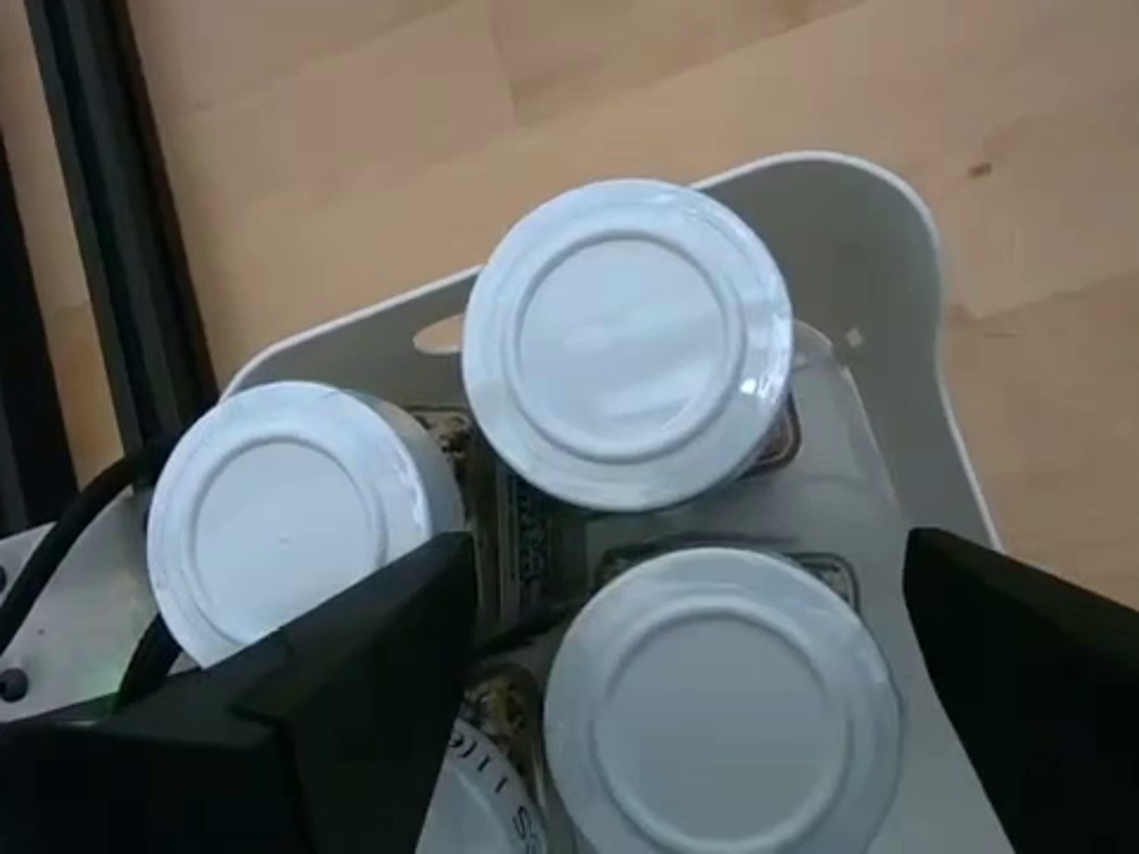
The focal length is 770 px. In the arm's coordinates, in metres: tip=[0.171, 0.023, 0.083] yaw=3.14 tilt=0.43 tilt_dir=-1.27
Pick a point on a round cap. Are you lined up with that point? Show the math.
Round cap: at (300, 499)
Where the gripper would land: (679, 569)
Gap right in the picture ≈ -0.052 m
Gap up in the picture ≈ 0.011 m
Picture right, in the arm's axes = (cos(yaw), sin(yaw)) = (cos(3.14), sin(3.14)) = (-1.000, 0.002)
Picture up, in the arm's axes = (-sin(yaw), cos(yaw)) = (-0.002, -1.000)
Move = gap right × picture right + gap up × picture up = -0.052 × (-1.000, 0.002) + 0.011 × (-0.002, -1.000) = (0.052, -0.011) m
Target = tip + move = (0.171, 0.023) + (0.052, -0.011) = (0.223, 0.012) m
Distance to move = √(0.052² + (-0.011)²) = 0.053 m
Lined up (within 0.02 m)? 0.053 ≥ 0.02, so no
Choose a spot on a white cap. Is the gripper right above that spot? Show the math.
White cap: at (627, 345)
Where the gripper would land: (679, 569)
Gap right in the picture ≈ -0.006 m
Gap up in the picture ≈ 0.031 m
Picture right, in the arm's axes = (cos(yaw), sin(yaw)) = (cos(3.14), sin(3.14)) = (-1.000, 0.002)
Picture up, in the arm's axes = (-sin(yaw), cos(yaw)) = (-0.002, -1.000)
Move = gap right × picture right + gap up × picture up = -0.006 × (-1.000, 0.002) + 0.031 × (-0.002, -1.000) = (0.006, -0.031) m
Target = tip + move = (0.171, 0.023) + (0.006, -0.031) = (0.177, -0.008) m
Distance to move = √(0.006² + (-0.031)²) = 0.032 m
Lined up (within 0.02 m)? 0.032 ≥ 0.02, so no
